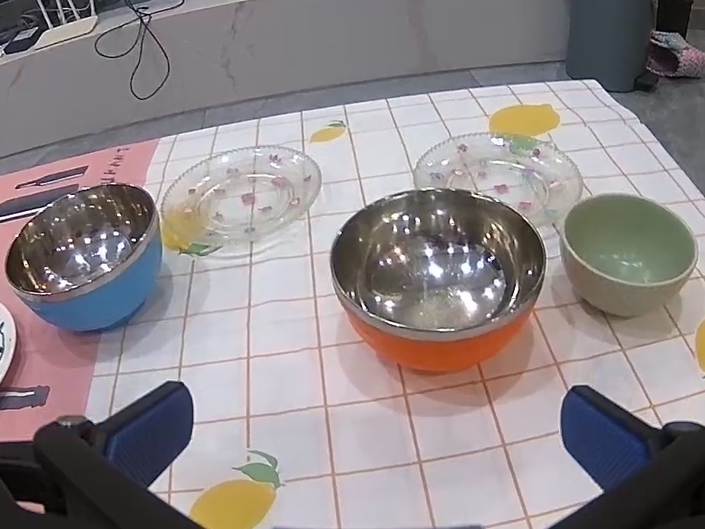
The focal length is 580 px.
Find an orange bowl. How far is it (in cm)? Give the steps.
Location: (435, 273)
Edge pixels: (331, 280), (544, 280)
Span in the image = 544 − 331 = 213 px
Real span ≈ 12.1 cm
Depth = focal length × real span / span in the image = 580 × 12.1 / 213 = 32.9 cm
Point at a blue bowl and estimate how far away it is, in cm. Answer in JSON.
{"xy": [85, 258], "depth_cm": 40.3}
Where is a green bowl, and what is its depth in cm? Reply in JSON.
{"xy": [626, 261], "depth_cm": 38.9}
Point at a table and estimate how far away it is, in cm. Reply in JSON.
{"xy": [464, 448], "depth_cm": 30.8}
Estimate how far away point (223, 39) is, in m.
1.444
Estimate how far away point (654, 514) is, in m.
0.064
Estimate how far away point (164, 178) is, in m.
0.546
